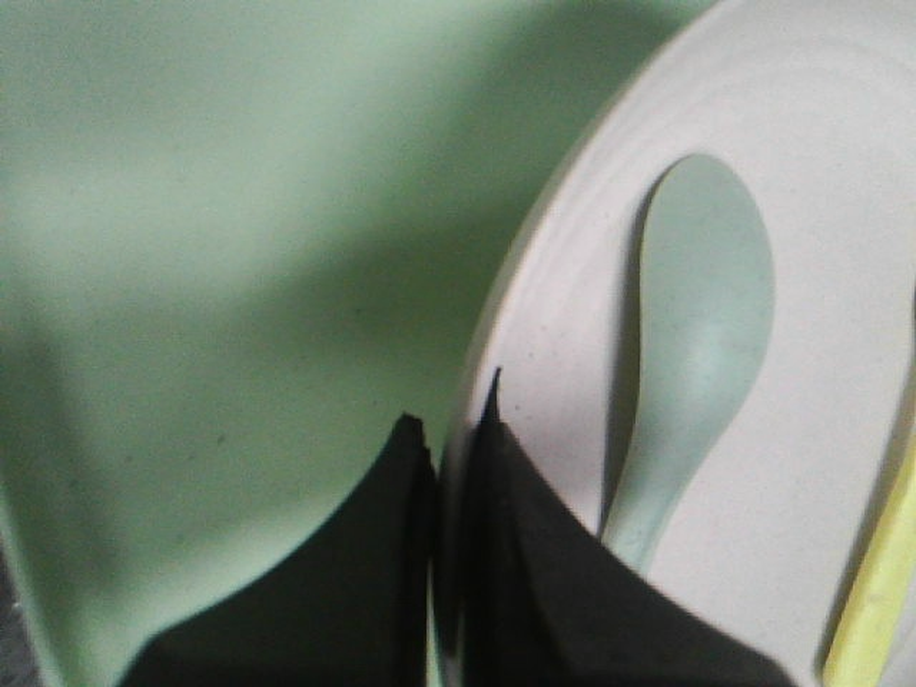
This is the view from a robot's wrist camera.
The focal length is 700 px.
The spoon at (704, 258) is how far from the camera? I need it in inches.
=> 6.5 inches.
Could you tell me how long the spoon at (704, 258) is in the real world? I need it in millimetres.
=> 83 millimetres.
